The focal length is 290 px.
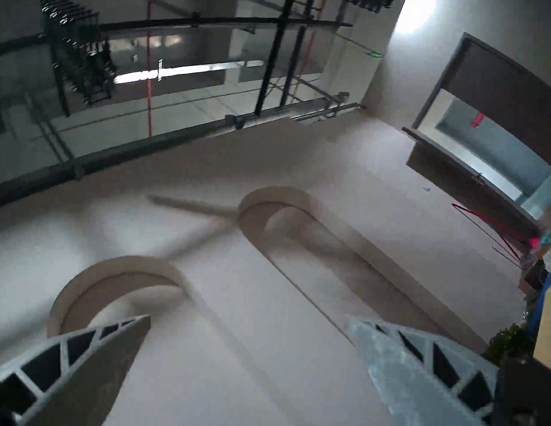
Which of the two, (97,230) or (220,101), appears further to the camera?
(220,101)

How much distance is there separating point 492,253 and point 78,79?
3.610 metres

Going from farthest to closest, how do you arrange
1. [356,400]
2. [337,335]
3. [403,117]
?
1. [403,117]
2. [337,335]
3. [356,400]

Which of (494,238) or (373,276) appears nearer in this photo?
(373,276)

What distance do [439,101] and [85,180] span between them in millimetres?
5864

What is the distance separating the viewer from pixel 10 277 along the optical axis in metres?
1.302

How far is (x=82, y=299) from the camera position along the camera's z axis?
1.530 m

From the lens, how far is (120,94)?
3772mm

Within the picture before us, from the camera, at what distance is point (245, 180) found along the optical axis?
2384 millimetres

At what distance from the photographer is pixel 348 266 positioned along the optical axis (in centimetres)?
225.1

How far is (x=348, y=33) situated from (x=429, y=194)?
4.600 metres

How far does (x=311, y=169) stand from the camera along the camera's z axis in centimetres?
272.8

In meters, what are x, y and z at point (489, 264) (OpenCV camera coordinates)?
(1.896, 0.427, 2.405)

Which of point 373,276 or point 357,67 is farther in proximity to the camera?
point 357,67

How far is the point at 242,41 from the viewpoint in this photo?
4620 mm

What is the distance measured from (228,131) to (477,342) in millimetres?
2830

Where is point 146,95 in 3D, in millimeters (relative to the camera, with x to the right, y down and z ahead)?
(-1858, -1754, 4051)

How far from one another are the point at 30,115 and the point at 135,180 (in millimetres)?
2211

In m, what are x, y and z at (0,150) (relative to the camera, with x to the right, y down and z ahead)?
(-3.187, -0.796, 2.762)

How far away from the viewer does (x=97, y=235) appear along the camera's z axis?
1655 mm

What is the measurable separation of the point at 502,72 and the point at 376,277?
117.50 inches

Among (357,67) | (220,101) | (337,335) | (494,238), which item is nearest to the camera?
(337,335)

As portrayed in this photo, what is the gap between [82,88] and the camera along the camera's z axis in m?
0.924
